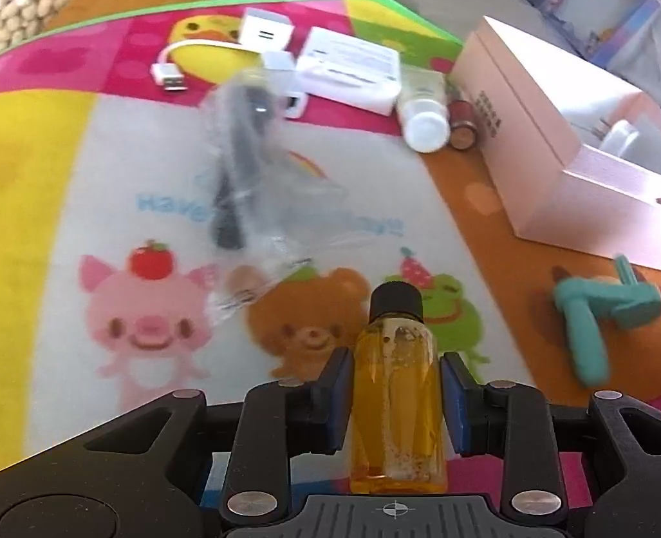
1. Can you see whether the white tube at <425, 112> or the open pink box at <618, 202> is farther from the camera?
The white tube.
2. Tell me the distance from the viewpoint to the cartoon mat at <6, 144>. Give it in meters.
0.189 m.
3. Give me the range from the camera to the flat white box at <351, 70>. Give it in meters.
0.286 m.
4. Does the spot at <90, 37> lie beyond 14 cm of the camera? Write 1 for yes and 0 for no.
1
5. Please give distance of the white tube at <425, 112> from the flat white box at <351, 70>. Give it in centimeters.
5.6 cm.
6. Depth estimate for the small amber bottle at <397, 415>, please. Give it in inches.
4.7 in.
